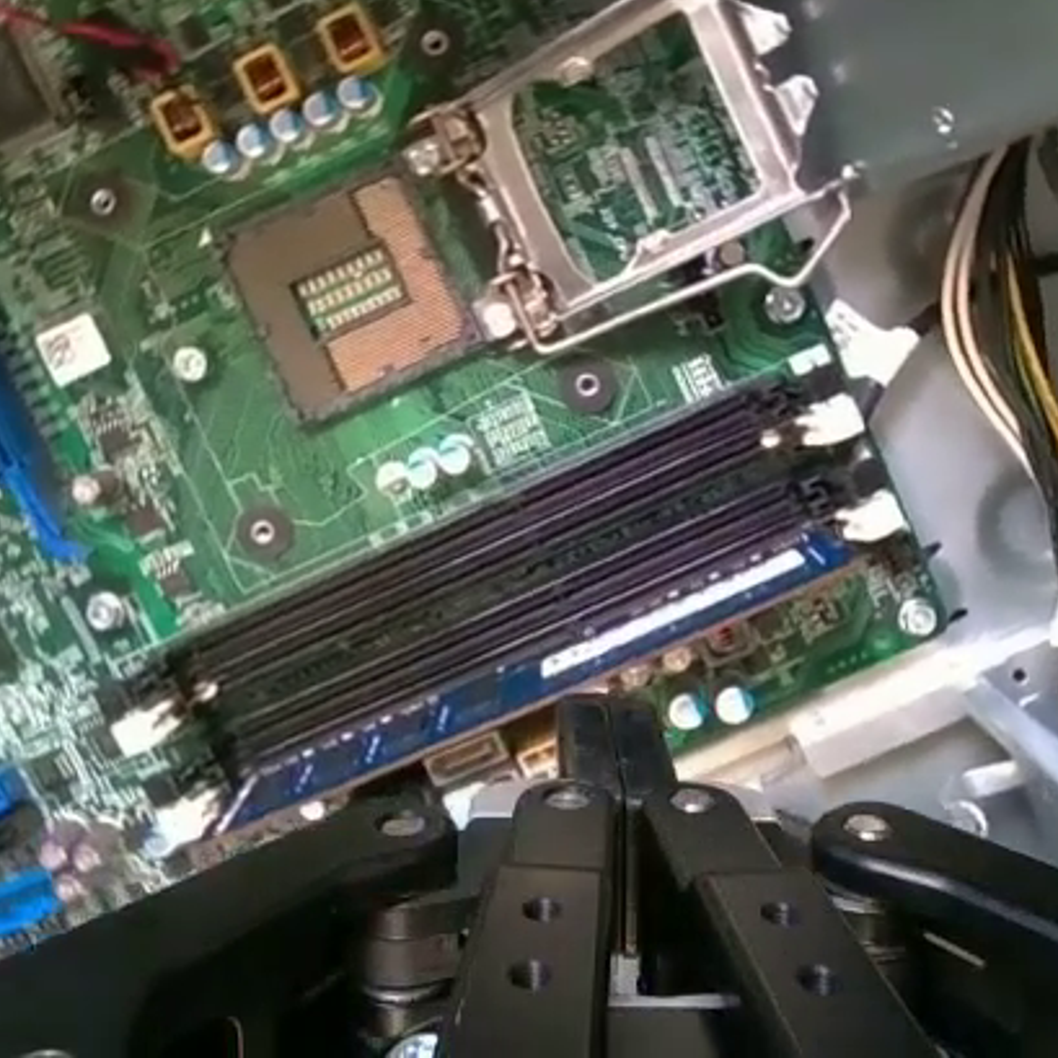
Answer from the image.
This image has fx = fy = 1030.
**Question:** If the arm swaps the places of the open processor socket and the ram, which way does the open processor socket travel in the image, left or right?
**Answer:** right

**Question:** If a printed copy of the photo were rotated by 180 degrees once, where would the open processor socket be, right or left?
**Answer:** right

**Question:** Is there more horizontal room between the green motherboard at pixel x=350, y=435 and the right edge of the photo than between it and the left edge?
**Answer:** yes

